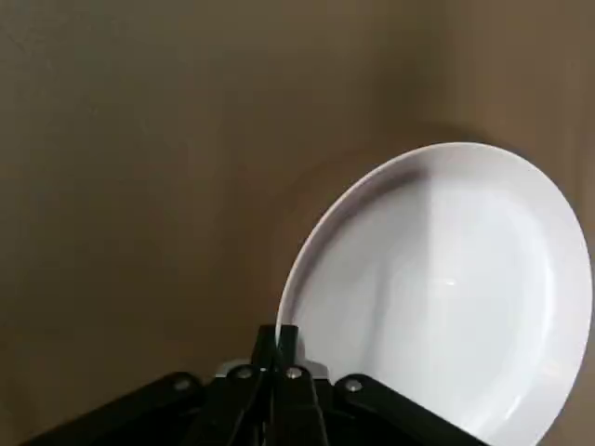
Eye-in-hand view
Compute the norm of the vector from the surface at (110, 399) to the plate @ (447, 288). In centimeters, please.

About 16.6 cm.

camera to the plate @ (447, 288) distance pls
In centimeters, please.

Maybe 18.9 cm.

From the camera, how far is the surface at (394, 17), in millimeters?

Roughly 168 mm.

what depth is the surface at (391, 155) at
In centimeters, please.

Roughly 17.5 cm.

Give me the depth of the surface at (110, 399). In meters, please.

Approximately 0.147 m.

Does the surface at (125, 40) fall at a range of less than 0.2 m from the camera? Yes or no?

Yes

